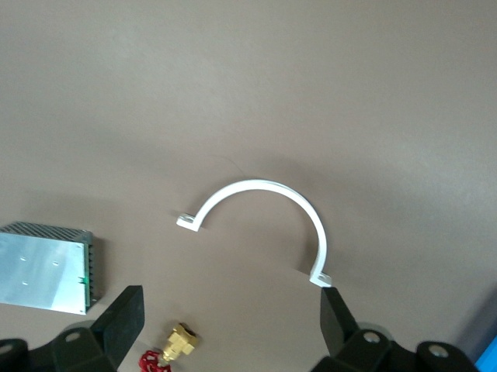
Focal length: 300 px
Input: Does the white clip appear on the left or right relative to the tool tip?
A) right B) left
Output: B)
Input: For alignment with the grey metal box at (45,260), what lateral step should the arm take?
A) left: 24.3 centimeters B) right: 24.3 centimeters
Output: A)
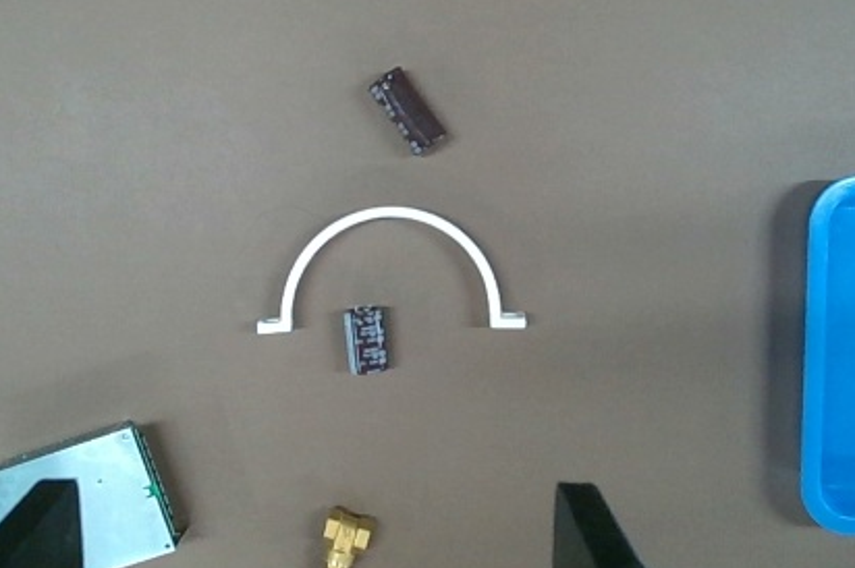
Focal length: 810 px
Input: Does the white curved clamp appear on the left or right relative to the tool tip?
A) left B) right
Output: B)
